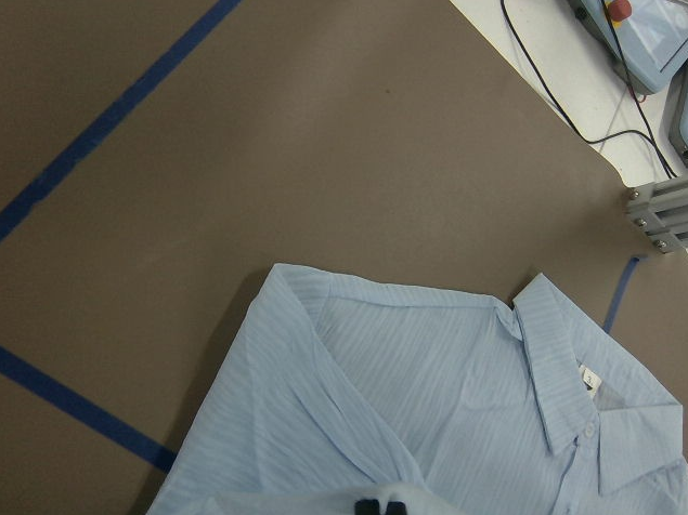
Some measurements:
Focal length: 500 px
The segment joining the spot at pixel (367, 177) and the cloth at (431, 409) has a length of 0.167 m.
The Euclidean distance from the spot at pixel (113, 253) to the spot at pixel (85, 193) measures 0.036 m.
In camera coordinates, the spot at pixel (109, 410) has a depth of 0.259 m.
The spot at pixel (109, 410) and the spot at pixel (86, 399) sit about 0.013 m from each other.
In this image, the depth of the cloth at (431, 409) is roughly 0.346 m.
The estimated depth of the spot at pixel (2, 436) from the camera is 0.237 m.
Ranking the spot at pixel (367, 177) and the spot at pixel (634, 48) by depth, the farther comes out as the spot at pixel (634, 48).
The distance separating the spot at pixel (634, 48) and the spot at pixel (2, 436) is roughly 0.782 m.
